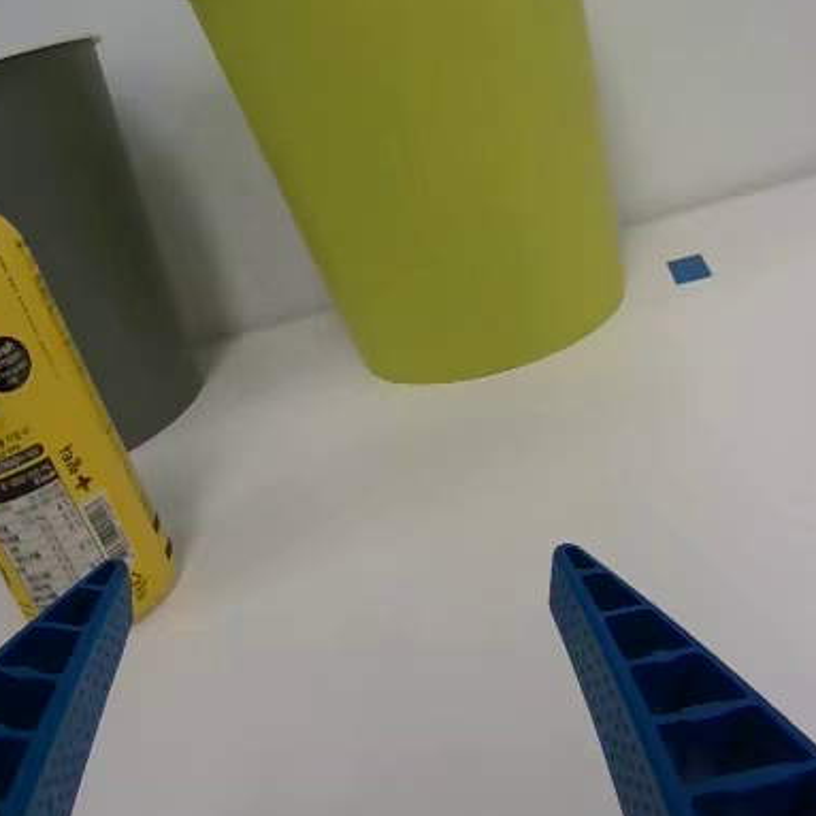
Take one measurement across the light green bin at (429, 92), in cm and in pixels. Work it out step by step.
Real size ≈ 16.6 cm
Edge pixels: (289, 198), (588, 60)
Size in the image = √((588 - 289)² + (198 - 60)²) = 329 px
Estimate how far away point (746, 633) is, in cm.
23.0
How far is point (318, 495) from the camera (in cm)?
38.0
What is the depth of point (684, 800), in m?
0.09
